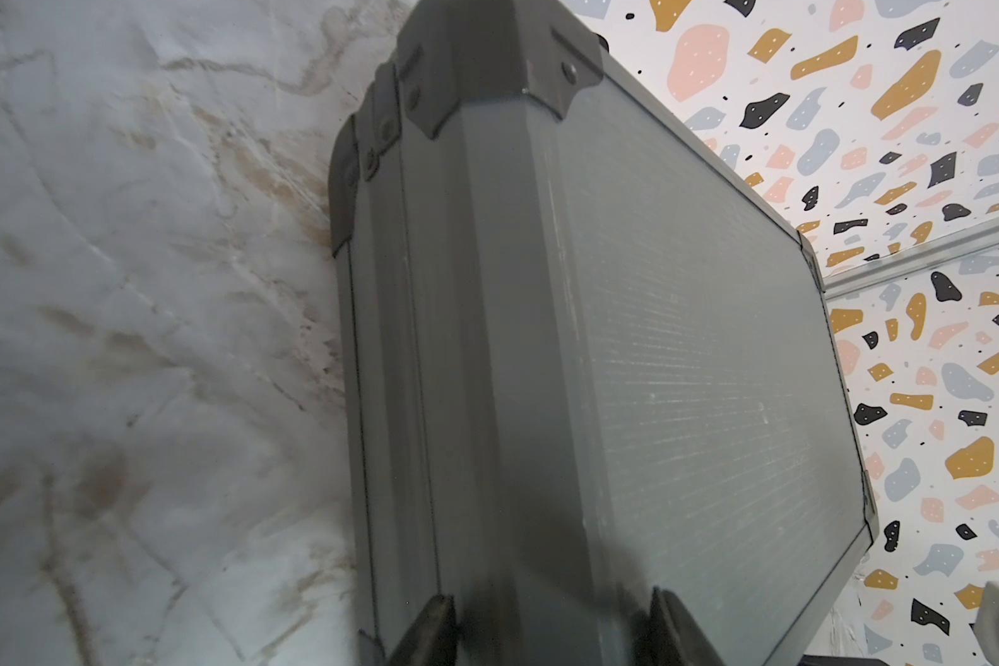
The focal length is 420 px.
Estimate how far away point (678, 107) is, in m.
0.403
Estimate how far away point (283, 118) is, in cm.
15.7
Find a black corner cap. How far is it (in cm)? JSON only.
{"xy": [491, 40], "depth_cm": 9.7}
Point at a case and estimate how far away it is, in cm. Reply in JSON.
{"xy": [604, 432], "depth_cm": 8.8}
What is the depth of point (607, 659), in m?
0.073
